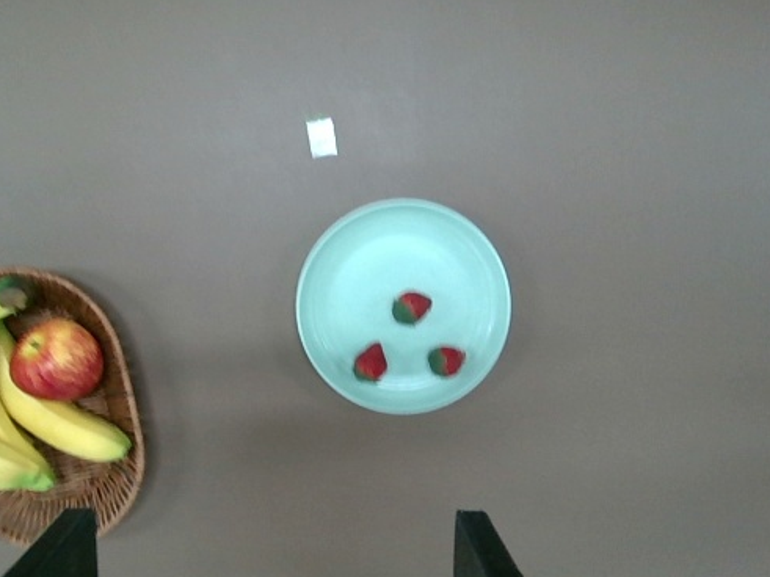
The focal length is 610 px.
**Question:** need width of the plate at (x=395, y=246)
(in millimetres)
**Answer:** 196mm

